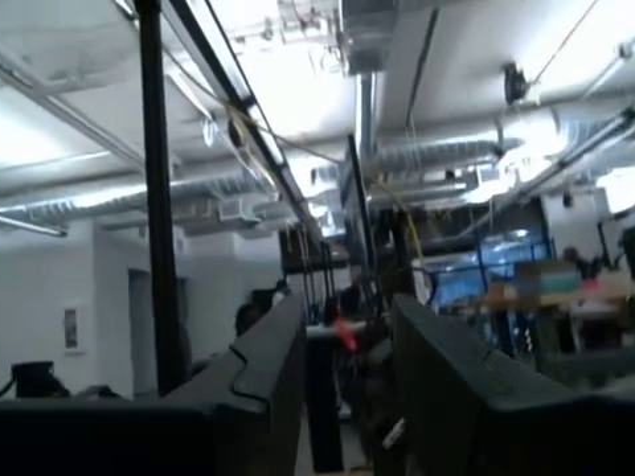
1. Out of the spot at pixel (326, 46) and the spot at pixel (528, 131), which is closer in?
the spot at pixel (326, 46)
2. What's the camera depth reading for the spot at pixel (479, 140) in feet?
14.2 ft
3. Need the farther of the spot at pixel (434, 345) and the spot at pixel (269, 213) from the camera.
the spot at pixel (269, 213)
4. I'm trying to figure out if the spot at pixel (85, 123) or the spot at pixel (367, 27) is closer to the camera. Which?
the spot at pixel (367, 27)
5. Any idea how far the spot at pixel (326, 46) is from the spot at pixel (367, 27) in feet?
1.4 ft
